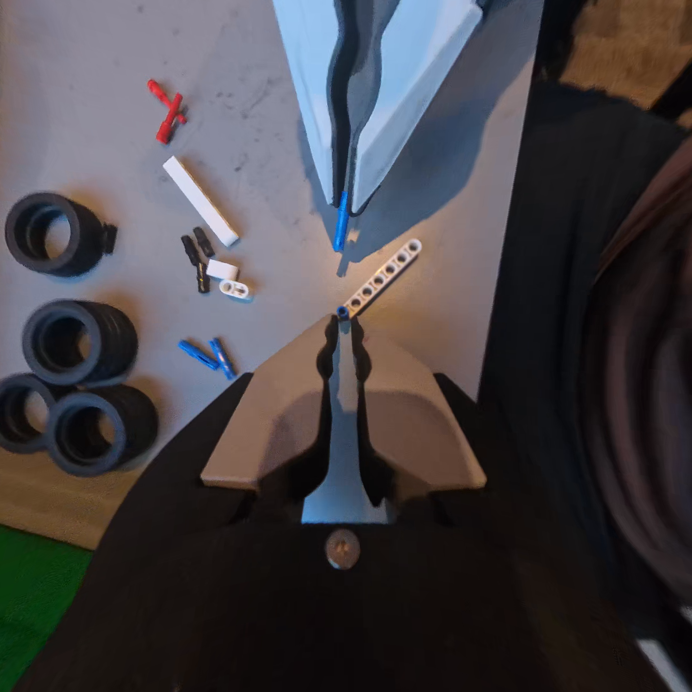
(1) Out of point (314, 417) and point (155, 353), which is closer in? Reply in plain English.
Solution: The nearer one is point (314, 417).
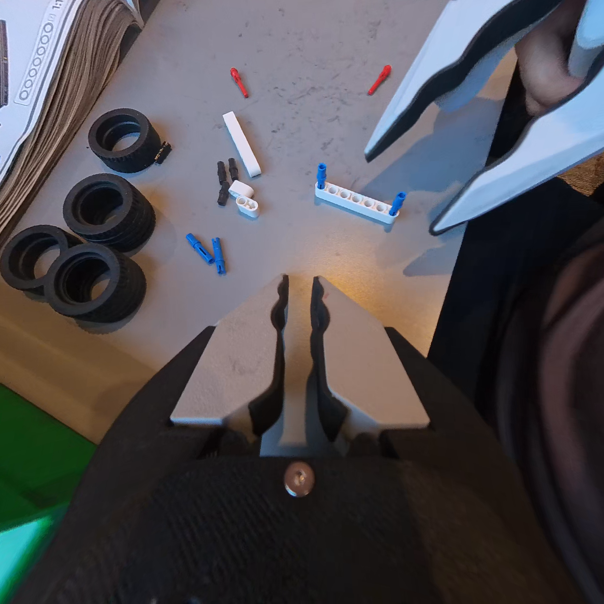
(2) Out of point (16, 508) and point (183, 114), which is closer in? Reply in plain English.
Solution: The nearer one is point (16, 508).
